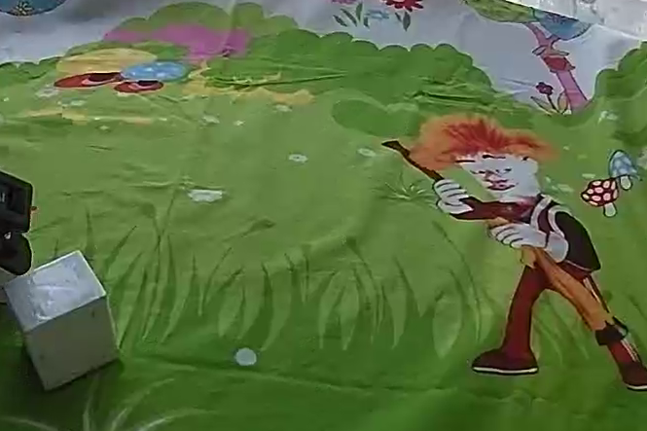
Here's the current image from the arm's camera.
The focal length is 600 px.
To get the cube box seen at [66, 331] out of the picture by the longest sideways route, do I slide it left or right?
right

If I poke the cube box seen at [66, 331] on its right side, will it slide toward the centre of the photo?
no

